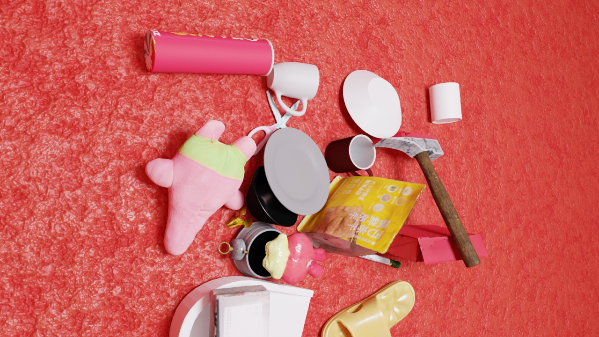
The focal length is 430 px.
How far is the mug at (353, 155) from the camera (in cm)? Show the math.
Endpoints: (324, 155), (376, 155)
Real size ≈ 11.0 cm
Apparent size = 376 − 324 = 52 px
Distance from the camera = focal length × real size ÷ apparent size = 430 × 11.0 ÷ 52 = 91.0 cm
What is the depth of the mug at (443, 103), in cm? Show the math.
Endpoints: (445, 82), (445, 123)
Real size ≈ 10.6 cm
Apparent size = 123 − 82 = 41 px
Distance from the camera = focal length × real size ÷ apparent size = 430 × 10.6 ÷ 41 = 111.2 cm
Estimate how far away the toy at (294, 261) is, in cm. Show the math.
Endpoints: (263, 258), (325, 258)
Real size ≈ 11.2 cm
Apparent size = 325 − 263 = 62 px
Distance from the camera = focal length × real size ÷ apparent size = 430 × 11.2 ÷ 62 = 77.7 cm
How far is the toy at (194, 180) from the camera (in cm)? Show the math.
Endpoints: (252, 138), (166, 251)
Real size ≈ 24.1 cm
Apparent size = √((252 − 166)² + (251 − 138)²) = 142 px
Distance from the camera = focal length × real size ÷ apparent size = 430 × 24.1 ÷ 142 = 73.0 cm
